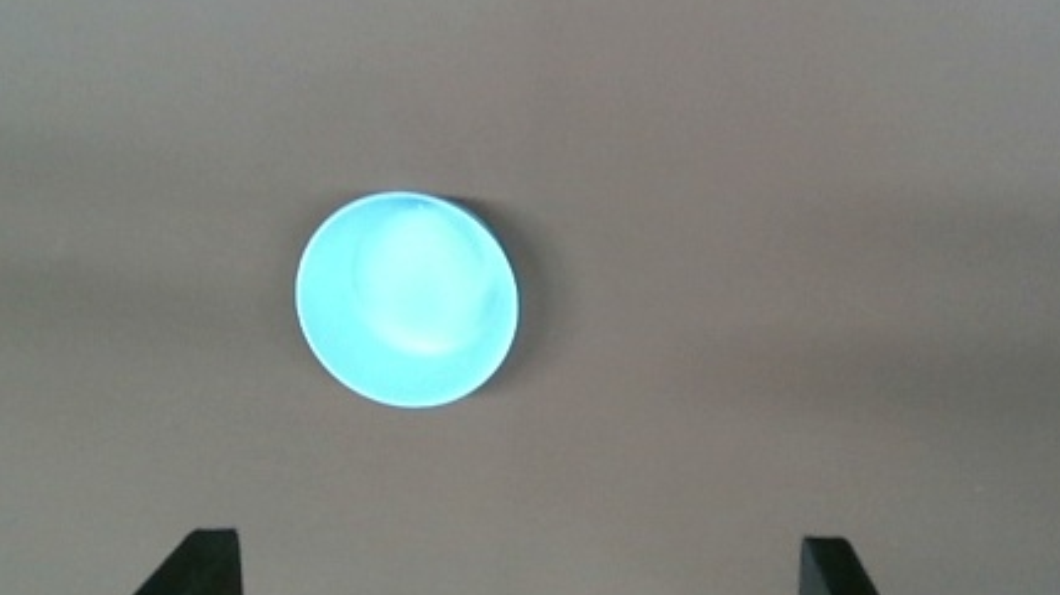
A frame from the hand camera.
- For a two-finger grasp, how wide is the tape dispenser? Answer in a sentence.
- I don't see any tape dispenser in this image.
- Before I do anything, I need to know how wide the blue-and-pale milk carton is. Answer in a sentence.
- I can't see the blue-and-pale milk carton here.
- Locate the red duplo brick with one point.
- This image doesn't seem to have a red duplo brick in it.
